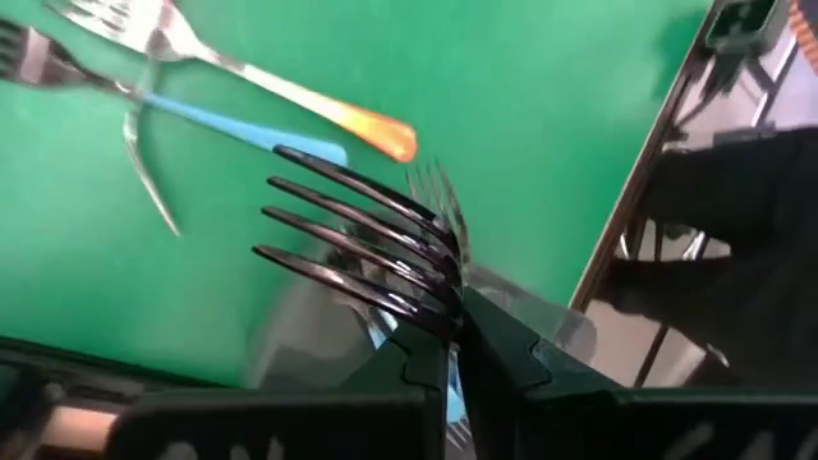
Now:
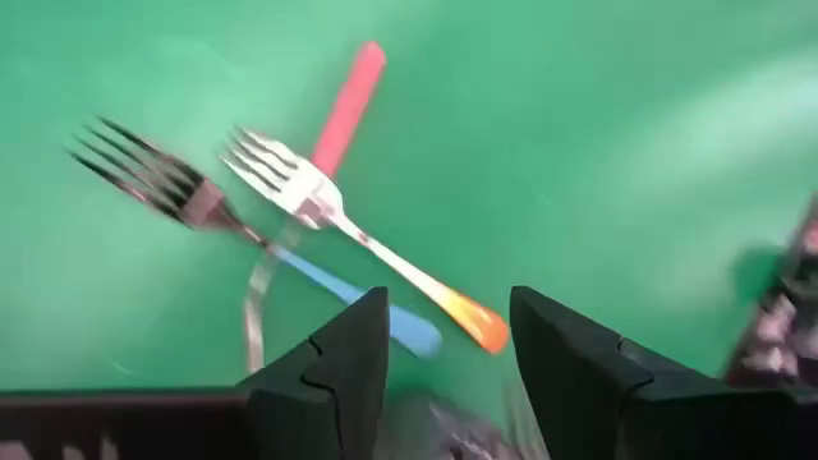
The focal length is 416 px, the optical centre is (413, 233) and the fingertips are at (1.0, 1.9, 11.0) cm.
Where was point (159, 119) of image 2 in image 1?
out of view
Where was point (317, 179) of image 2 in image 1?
[158, 7]
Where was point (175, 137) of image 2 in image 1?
out of view
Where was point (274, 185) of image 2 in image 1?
[116, 25]
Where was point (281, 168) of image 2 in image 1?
[117, 4]
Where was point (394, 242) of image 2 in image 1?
[271, 65]
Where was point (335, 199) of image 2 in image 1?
[185, 27]
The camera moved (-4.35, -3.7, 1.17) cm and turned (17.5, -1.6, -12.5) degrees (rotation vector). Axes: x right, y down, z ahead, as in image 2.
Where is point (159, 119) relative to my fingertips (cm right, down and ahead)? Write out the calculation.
In image 1: out of view, so can't triangulate
Estimated depth ≈ 19.9 cm
Right of the camera ≈ -12.3 cm
Down from the camera ≈ -5.5 cm
Offset = (right, down, depth) − fingertips = (-12.3, -5.5, 19.9) − (1.0, 1.9, 11.0) = (-13.3, -7.4, 8.9) cm
Is that point where the fingertips would close? no
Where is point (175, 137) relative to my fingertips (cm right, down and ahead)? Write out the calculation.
In image 1: out of view, so can't triangulate
Estimated depth ≈ 20.1 cm
Right of the camera = (x − centre x) × depth ÷ focal length = (175 − 413) × 20.1 ÷ 416 = -11.5 cm
Down from the camera = (y − centre y) × depth ÷ focal length = (137 − 233) × 20.1 ÷ 416 = -4.6 cm
Offset = (right, down, depth) − fingertips = (-11.5, -4.6, 20.1) − (1.0, 1.9, 11.0) = (-12.5, -6.5, 9.1) cm
Is that point where the fingertips would close? no
